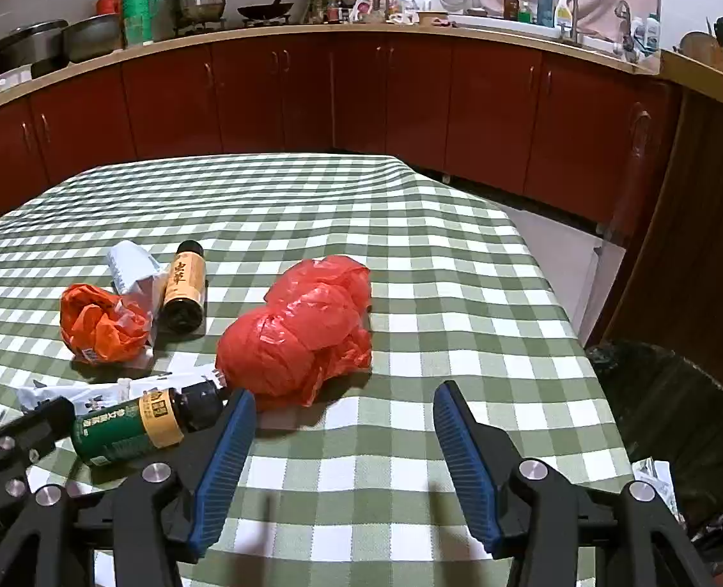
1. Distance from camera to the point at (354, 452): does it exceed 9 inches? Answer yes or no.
No.
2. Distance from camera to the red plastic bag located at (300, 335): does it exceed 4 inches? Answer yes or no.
Yes.
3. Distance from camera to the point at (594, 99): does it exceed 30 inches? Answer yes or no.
Yes.
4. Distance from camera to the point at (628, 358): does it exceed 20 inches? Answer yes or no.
No.
